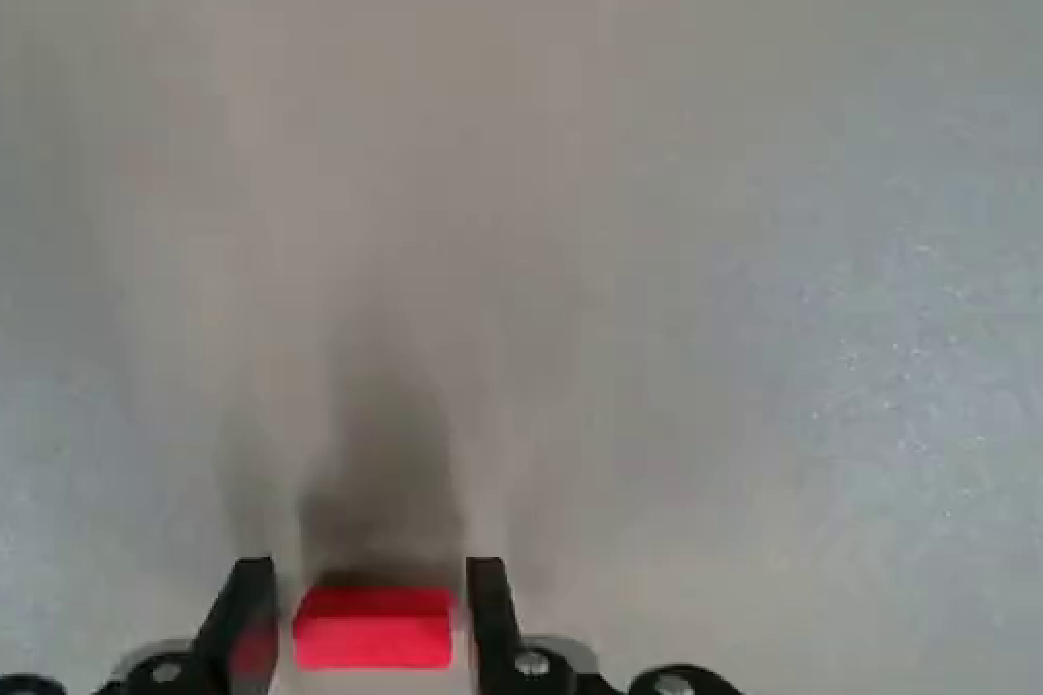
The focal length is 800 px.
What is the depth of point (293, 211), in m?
0.159
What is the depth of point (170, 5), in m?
0.154
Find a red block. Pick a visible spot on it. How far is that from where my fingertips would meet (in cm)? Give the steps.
Where the fingertips would meet: at (375, 592), depth: about 15.6 cm
Red block: at (349, 627), depth: about 15.8 cm
Ahead = object depth - fingertip depth = 15.8 - 15.6 = 0.2 cm
Right of the fingertips: about -0.5 cm
Down from the fingertips: about 0.8 cm
Straight-line distance = sqrt(ahead^2 + right^2 + down^2) = sqrt(0.2^2 + (-0.5)^2 + 0.8^2) = 1.0 cm
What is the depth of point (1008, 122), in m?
0.150
